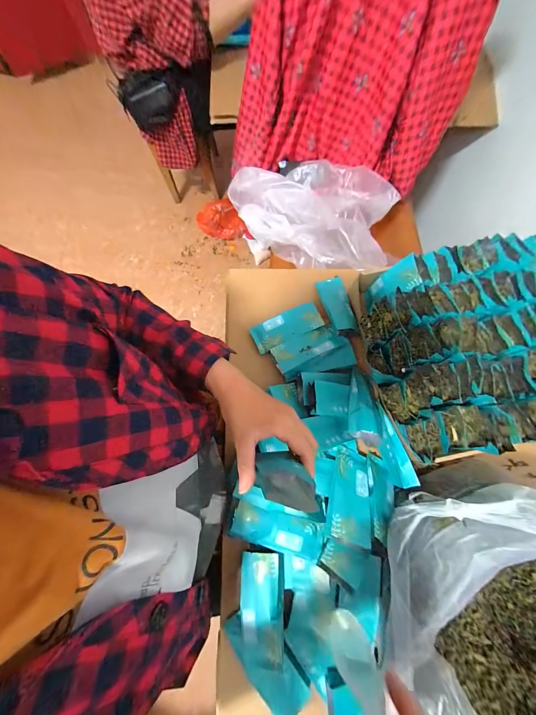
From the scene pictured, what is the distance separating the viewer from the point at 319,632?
1.226 ft

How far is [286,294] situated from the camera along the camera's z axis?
1.832 feet

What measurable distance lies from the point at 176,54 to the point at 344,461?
44.23 inches

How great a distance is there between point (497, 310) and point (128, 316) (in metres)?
0.520

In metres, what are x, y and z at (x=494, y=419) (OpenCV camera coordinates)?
(0.305, 0.084, 0.371)

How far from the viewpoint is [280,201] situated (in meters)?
0.601

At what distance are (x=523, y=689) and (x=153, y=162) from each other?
1.851 meters

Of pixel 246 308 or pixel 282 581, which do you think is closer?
pixel 282 581

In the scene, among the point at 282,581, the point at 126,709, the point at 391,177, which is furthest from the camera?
the point at 391,177

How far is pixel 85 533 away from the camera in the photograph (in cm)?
17.8

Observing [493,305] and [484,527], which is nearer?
[484,527]

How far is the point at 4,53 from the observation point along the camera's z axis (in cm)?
152.1

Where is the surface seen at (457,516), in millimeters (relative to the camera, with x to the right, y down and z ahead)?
(236, 198, 341)

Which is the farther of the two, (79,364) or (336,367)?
(336,367)

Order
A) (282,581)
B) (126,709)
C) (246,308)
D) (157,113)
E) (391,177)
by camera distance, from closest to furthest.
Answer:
1. (126,709)
2. (282,581)
3. (246,308)
4. (391,177)
5. (157,113)

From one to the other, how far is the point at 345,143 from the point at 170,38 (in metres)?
0.542

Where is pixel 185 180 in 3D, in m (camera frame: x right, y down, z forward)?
(-0.433, -0.926, 1.437)

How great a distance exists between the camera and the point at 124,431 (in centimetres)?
22.8

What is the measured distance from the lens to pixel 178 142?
0.999 meters

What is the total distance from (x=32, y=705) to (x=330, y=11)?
1.000m

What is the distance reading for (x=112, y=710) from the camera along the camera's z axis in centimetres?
20.0

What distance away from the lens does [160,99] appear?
88.4cm

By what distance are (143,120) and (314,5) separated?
2.141 feet
